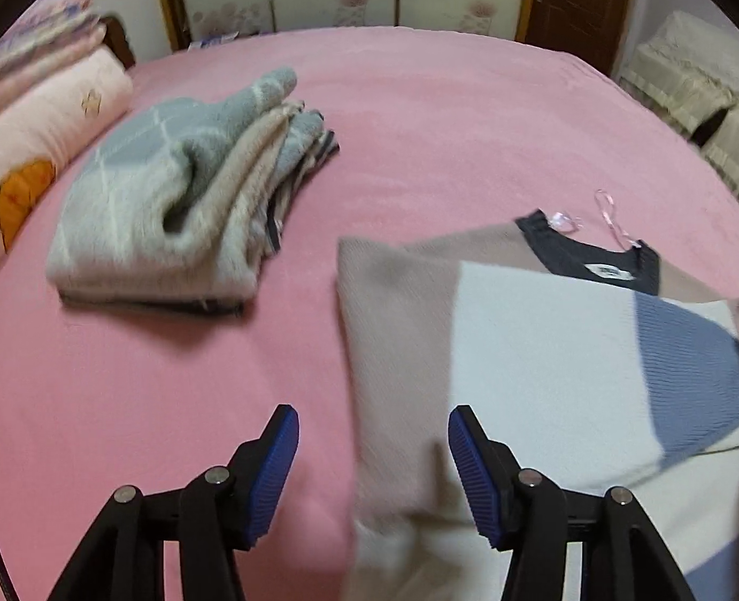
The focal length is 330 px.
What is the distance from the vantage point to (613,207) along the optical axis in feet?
0.926

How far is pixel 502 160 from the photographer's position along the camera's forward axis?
0.320 meters

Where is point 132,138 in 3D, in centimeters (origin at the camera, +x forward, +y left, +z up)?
(21.6, 21.3, 15.4)

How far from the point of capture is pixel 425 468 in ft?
0.459

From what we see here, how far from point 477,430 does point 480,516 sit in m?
0.032

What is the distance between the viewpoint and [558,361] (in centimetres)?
16.6

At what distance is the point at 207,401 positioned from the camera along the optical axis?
181 millimetres

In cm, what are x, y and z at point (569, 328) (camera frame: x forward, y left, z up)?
(17.8, -12.5, -1.5)

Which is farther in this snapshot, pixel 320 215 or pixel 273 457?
pixel 320 215

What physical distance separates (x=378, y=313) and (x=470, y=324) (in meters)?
0.053

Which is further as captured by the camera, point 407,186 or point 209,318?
point 407,186

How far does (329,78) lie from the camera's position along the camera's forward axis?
0.498m

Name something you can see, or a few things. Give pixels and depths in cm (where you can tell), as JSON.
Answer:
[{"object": "small colour-block sweater", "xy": [531, 341], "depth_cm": 17.4}, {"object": "pink pillow", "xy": [12, 169]}, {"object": "pink bed", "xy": [424, 127], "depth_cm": 36.0}]

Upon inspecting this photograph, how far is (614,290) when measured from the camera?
0.632 feet

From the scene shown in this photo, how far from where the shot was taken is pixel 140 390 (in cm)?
18.2

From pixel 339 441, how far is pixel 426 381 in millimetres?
58

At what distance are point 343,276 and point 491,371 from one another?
0.102 metres

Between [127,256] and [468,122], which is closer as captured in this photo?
[127,256]
